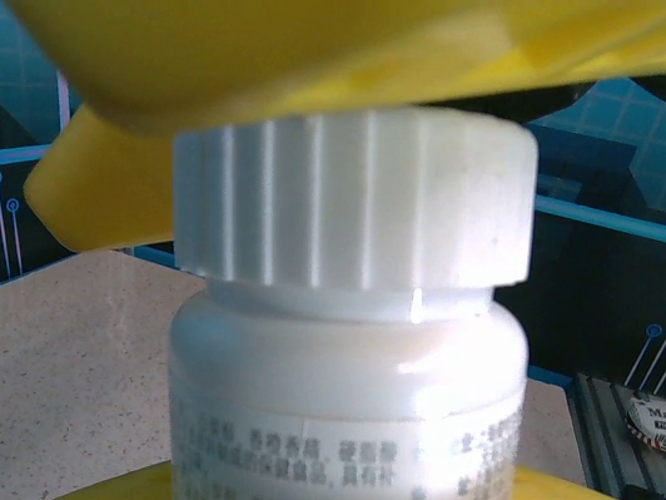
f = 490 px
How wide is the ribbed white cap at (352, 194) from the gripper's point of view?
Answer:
Roughly 16 millimetres.
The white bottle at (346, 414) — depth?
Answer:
Roughly 46 millimetres.
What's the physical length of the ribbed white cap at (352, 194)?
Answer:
Roughly 41 millimetres.
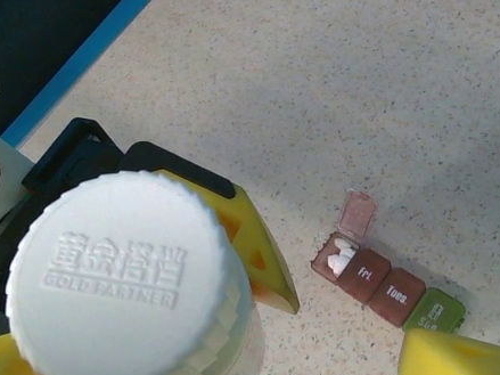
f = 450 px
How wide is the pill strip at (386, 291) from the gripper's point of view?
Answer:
Roughly 40 millimetres.
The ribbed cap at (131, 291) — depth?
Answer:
Roughly 76 millimetres.
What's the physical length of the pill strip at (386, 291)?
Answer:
Roughly 113 millimetres.
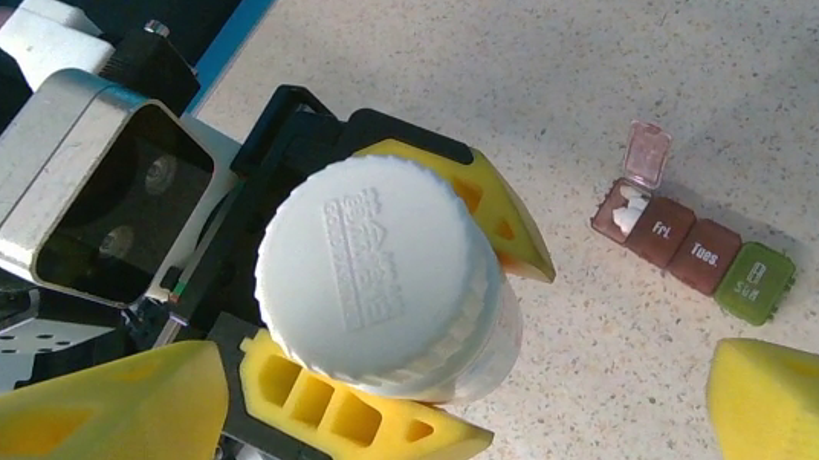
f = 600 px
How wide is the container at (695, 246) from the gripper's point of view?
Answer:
Roughly 28 millimetres.
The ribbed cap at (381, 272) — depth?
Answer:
Roughly 103 millimetres.
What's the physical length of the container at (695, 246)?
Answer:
Roughly 39 millimetres.
